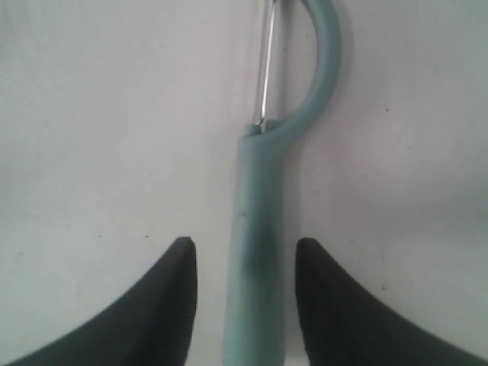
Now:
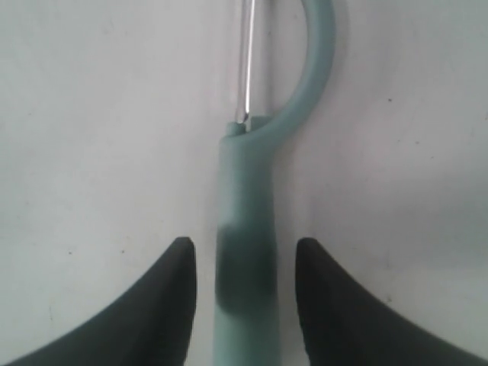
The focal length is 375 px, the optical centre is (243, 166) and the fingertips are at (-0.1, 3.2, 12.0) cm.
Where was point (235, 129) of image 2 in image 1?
[252, 130]
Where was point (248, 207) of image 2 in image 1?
[261, 198]
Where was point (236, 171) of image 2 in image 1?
[252, 166]
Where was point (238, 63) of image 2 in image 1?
[257, 73]
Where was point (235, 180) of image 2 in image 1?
[250, 174]
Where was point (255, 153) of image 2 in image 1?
[269, 152]
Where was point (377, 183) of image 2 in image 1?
[376, 182]
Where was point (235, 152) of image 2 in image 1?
[251, 150]
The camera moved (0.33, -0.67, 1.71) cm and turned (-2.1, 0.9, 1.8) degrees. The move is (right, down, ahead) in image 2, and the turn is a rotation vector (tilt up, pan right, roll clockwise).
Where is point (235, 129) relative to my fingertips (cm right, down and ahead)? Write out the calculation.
Same point in image 1: (252, 130)
Lens distortion: small
Corrected for the turn = (252, 130) rotated by (2.1, -0.9, -1.8) degrees = (245, 116)
Shift in y = 116 - 129 = -13 px
Pixels from centre = 116 - 166 = -50 px
Depth = (focal length · move down - pixels from centre · move ahead) / shift = (375 · (-0.67) - (-50) · 1.71) / (-13) = (-251.25 - (-85.5)) / (-13) = -165.75 / (-13) = 12.8 cm
Right of the camera = (x - centre x) · depth / focal length = (235 - 243) · 12.8 / 375 = -0.3 cm
Down from the camera = (y - centre y) · depth / focal length = (129 - 166) · 12.8 / 375 = -1.3 cm
From the fingertips = (right, down, depth) - fingertips = (-0.3, -1.3, 12.8) - (-0.1, 3.2, 12.0) = (-0.2, -4.5, 0.8) cm
Between the fingers? no
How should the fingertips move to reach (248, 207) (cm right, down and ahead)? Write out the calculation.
Same point in image 1: (261, 198)
Lens distortion: small
Corrected for the turn = (261, 198) rotated by (2.1, -0.9, -1.8) degrees = (256, 184)
Shift in y = 184 - 207 = -23 px
Pixels from centre = 184 - 166 = 18 px
Depth = (focal length · move down - pixels from centre · move ahead) / shift = (375 · (-0.67) - 18 · 1.71) / (-23) = (-251.25 - 30.78) / (-23) = -282.03 / (-23) = 12.3 cm
Right of the camera = (x - centre x) · depth / focal length = (248 - 243) · 12.3 / 375 = 0.2 cm
Down from the camera = (y - centre y) · depth / focal length = (207 - 166) · 12.3 / 375 = 1.3 cm
From the fingertips = (right, down, depth) - fingertips = (0.2, 1.3, 12.3) - (-0.1, 3.2, 12.0) = (0.3, -1.9, 0.3) cm
Between the fingers? maybe
